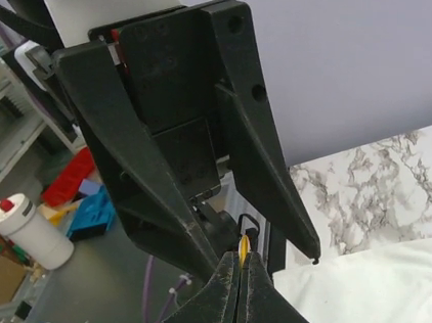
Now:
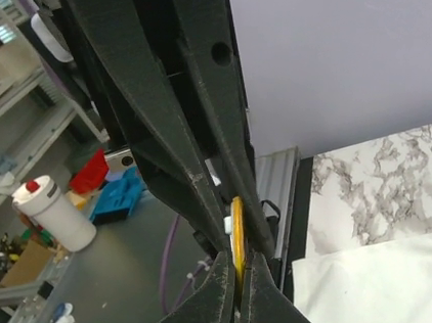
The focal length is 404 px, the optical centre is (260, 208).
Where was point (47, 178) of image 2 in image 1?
[22, 196]
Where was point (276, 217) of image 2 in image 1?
[256, 229]
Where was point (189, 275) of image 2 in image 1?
[171, 290]
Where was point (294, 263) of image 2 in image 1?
[274, 274]
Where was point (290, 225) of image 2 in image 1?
[269, 237]
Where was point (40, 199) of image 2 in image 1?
[15, 218]
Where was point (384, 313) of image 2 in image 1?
[363, 321]
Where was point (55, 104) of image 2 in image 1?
[24, 115]
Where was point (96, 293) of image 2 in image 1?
[77, 312]
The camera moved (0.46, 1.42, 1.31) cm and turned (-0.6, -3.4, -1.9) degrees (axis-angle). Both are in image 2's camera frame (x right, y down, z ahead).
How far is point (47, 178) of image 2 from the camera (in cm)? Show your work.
Same point in image 1: (22, 196)
Lens distortion: small
Without the rotation = (22, 196) rotated by (0.6, 3.4, 1.9) degrees = (54, 185)
Parallax in x = 54 - 47 = 7 px, too small to triangulate
Estimated depth ≈ 82.0 cm
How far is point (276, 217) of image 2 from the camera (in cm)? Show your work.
Same point in image 1: (256, 229)
Lens distortion: small
Without the rotation = (256, 229) rotated by (0.6, 3.4, 1.9) degrees = (279, 225)
Parallax in y = 225 - 217 = 8 px, too small to triangulate
Estimated depth ≈ 67.1 cm
